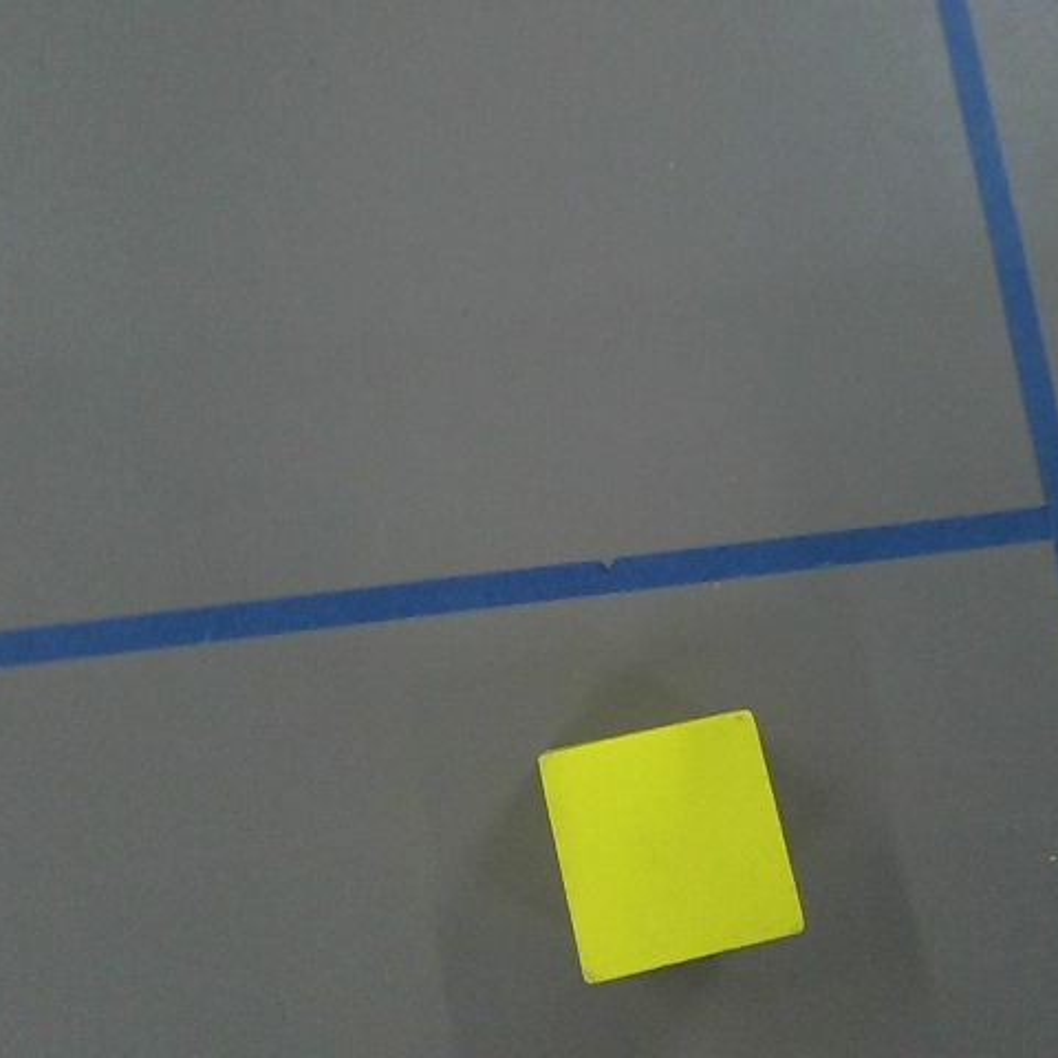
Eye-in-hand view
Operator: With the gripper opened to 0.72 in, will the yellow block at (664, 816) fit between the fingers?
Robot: No.
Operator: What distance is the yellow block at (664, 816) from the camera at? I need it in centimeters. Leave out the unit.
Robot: 20.0
